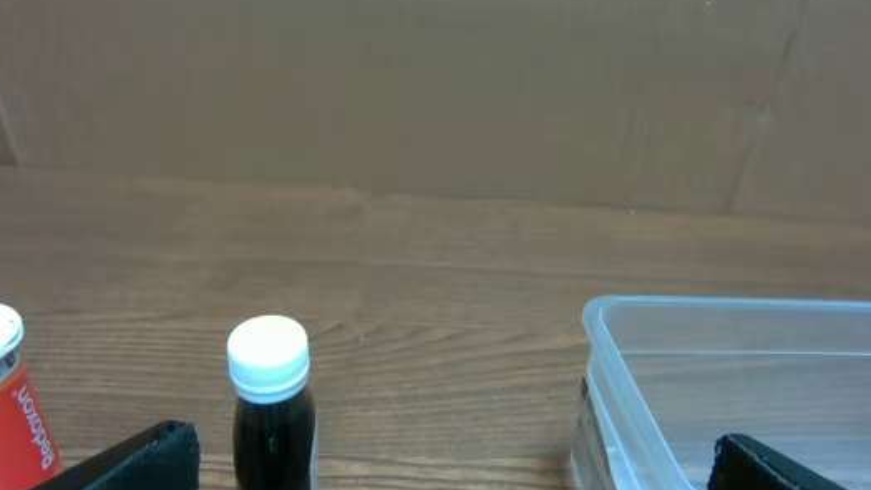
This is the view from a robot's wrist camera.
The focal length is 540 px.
(1) Turning the photo 90 degrees so its right edge becomes the bottom, would the white cap at x=269, y=357 be above or below the gripper?
a: above b: below
Solution: a
(2) If arms enter from the left and right edges of the photo and the nearer arm always does the grasp, should the right arm take the container at x=843, y=379?
a: no b: yes
Solution: b
(3) If a printed copy of the photo were rotated by 180 degrees twice, where would the container at x=843, y=379 be, left or right?
a: right b: left
Solution: a
